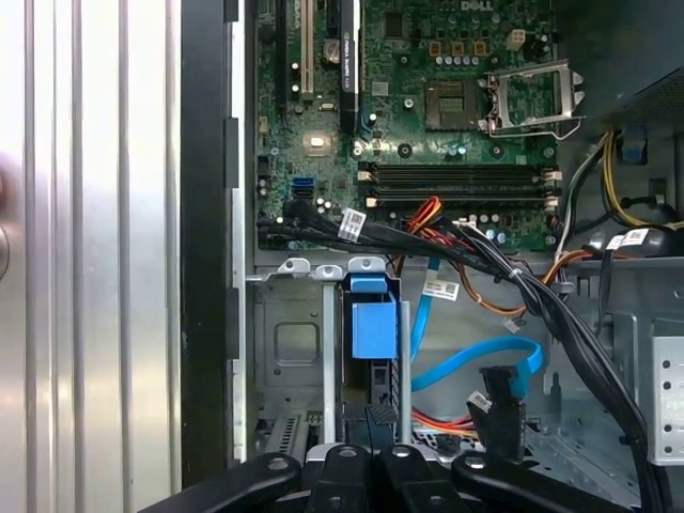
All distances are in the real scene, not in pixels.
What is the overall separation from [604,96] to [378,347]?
0.249 meters

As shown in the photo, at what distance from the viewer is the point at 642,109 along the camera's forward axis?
0.952 feet

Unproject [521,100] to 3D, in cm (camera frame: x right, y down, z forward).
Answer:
(14.9, -13.1, 34.5)

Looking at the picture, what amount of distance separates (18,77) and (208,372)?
346 mm

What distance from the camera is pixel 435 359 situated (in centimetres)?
35.8

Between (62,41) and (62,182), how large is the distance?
0.398 ft

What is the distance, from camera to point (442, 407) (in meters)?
0.356

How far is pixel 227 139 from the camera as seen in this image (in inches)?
7.42

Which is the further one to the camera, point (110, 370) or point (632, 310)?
point (110, 370)

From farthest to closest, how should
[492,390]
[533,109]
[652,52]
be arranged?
1. [533,109]
2. [652,52]
3. [492,390]

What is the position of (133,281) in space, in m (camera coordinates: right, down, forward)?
(-0.175, 0.017, 0.358)

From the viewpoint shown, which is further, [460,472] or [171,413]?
[171,413]

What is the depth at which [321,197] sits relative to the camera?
342 millimetres

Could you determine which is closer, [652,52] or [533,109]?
[652,52]

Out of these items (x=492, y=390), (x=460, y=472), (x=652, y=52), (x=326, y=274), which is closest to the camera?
(x=460, y=472)

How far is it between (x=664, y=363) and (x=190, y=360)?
0.715 ft

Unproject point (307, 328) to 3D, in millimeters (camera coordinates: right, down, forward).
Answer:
(-27, 56, 353)

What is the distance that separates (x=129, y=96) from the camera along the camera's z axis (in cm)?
36.1

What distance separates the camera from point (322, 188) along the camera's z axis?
13.40 inches

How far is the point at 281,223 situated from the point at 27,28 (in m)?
0.289

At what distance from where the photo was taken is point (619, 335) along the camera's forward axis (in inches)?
12.40

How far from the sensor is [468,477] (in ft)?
0.345

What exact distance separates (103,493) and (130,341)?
130 mm
